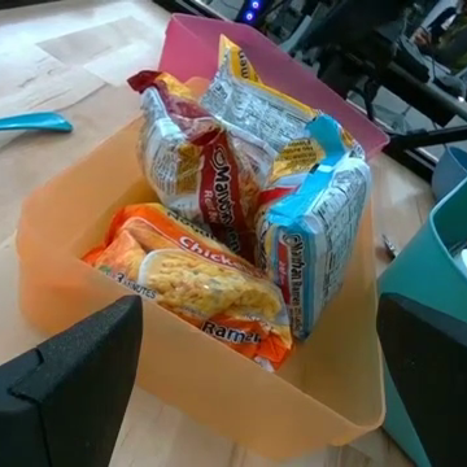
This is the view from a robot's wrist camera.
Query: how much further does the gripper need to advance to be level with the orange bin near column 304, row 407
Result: 5.0 cm
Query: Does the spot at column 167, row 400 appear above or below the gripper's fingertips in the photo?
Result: Below
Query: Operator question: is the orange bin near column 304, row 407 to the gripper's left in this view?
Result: No
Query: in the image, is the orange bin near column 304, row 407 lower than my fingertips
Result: Yes
